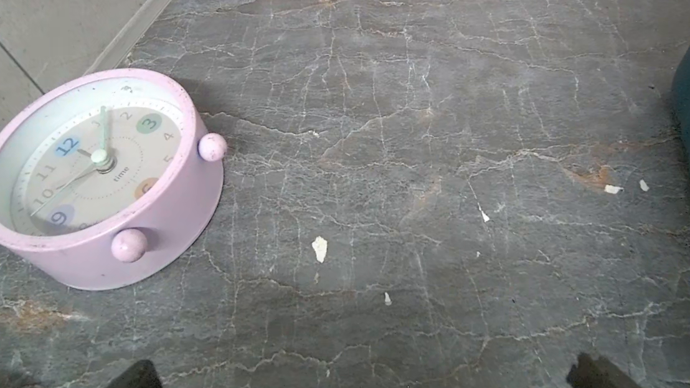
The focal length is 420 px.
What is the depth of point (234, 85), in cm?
23.5
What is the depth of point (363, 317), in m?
0.160
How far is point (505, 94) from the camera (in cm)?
21.9
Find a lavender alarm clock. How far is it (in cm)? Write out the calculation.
Location: (101, 170)
Endpoints: (34, 102), (171, 262)
Size in the image = sqrt((171 - 34)^2 + (262 - 102)^2) = 211 px
True size ≈ 9.2 cm
Distance = focal length * true size / size in the image = 420 * 9.2 / 211 = 18.3 cm
